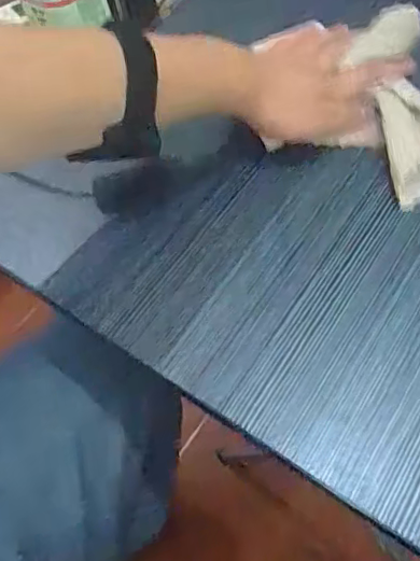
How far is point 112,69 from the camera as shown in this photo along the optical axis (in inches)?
14.16

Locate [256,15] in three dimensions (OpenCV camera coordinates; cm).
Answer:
(4.9, -28.2, 62.0)

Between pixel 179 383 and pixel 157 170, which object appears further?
pixel 157 170

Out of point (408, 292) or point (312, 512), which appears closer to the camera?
point (408, 292)

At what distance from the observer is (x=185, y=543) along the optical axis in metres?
1.00

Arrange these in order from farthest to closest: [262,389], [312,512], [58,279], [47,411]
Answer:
[312,512] > [47,411] > [58,279] > [262,389]

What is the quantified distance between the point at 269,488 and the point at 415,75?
70.2 centimetres

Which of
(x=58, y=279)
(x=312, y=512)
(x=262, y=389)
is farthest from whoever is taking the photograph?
(x=312, y=512)

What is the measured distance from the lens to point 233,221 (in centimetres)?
45.1

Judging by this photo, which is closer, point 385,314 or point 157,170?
point 385,314

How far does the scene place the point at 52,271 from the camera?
1.469ft

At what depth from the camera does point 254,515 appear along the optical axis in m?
0.98

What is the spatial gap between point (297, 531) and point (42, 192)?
695 millimetres

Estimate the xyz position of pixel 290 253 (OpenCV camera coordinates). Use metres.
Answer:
(0.058, -0.020, 0.436)

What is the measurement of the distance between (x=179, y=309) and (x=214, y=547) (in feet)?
2.23

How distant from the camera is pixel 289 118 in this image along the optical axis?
0.46 m

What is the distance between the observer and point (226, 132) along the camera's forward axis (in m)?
0.48

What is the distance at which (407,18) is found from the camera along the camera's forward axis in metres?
0.47

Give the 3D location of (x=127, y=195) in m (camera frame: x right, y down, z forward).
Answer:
(-0.063, -0.067, 0.475)

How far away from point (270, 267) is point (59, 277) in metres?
0.15

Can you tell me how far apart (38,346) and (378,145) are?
328 mm

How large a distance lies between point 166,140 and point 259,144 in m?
0.07

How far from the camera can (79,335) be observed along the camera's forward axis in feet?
1.78
